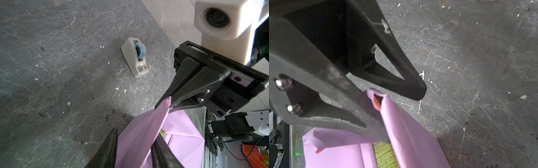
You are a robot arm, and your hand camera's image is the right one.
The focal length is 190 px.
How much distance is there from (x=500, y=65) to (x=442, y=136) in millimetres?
115

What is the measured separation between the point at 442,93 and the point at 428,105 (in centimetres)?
2.7

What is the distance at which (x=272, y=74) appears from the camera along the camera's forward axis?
0.106m

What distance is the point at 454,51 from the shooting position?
285mm

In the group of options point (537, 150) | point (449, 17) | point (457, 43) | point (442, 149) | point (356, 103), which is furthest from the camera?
point (449, 17)

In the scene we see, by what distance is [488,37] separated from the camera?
0.257 meters

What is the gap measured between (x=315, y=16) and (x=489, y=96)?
198mm

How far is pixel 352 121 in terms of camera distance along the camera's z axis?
0.389ft

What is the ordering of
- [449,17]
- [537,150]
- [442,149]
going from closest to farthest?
[537,150]
[442,149]
[449,17]

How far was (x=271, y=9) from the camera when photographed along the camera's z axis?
10.9 cm

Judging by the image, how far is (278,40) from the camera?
10.1cm

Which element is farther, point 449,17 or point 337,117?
point 449,17

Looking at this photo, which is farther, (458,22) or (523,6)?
(458,22)

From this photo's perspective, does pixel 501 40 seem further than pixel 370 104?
Yes

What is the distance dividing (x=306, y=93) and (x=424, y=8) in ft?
1.004

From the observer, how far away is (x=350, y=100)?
0.334 ft

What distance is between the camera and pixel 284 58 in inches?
3.86

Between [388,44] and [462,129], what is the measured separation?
0.500 feet

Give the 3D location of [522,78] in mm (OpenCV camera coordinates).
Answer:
(143, -6, 207)

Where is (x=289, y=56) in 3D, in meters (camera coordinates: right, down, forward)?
(-0.055, -0.013, 0.099)

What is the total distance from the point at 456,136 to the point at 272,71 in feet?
0.643

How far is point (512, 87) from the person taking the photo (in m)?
0.210

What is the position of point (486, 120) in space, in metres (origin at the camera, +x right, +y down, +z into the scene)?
(0.101, 0.042, 0.214)
